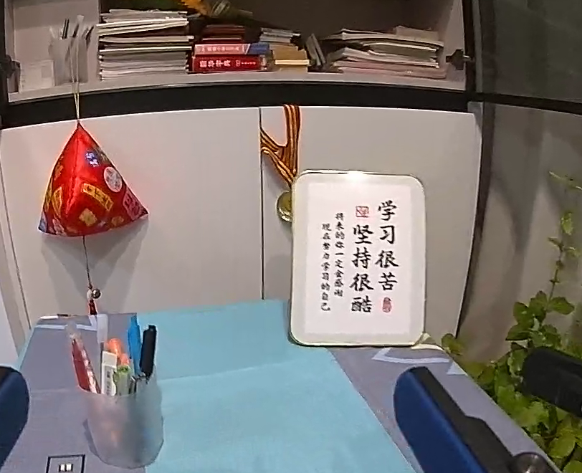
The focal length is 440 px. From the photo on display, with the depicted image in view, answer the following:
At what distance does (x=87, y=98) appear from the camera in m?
0.742

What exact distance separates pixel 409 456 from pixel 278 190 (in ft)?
1.955

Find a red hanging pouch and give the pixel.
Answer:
(92, 193)

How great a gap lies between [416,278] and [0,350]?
0.817 meters

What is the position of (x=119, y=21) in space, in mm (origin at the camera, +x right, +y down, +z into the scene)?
(-330, -440, 764)

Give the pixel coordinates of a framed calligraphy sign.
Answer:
[358, 257]

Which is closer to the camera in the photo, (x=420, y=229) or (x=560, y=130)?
(x=420, y=229)

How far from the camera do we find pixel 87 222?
2.182 feet

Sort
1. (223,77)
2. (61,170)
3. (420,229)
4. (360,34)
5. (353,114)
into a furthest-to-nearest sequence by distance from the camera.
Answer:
1. (360,34)
2. (353,114)
3. (223,77)
4. (61,170)
5. (420,229)

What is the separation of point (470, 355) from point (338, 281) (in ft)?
2.568

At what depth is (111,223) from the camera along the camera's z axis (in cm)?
73.6

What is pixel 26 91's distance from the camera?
0.756m

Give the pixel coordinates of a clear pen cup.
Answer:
(125, 426)

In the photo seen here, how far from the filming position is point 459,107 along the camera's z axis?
966 millimetres

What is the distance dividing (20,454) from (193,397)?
20.9 cm

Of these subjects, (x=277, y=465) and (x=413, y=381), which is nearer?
(x=413, y=381)

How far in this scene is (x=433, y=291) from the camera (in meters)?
1.076

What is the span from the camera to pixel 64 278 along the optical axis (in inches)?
31.98

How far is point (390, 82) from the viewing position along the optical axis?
35.40 inches

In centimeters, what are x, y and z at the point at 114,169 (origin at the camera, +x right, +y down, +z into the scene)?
(-30.7, -12.0, 72.2)
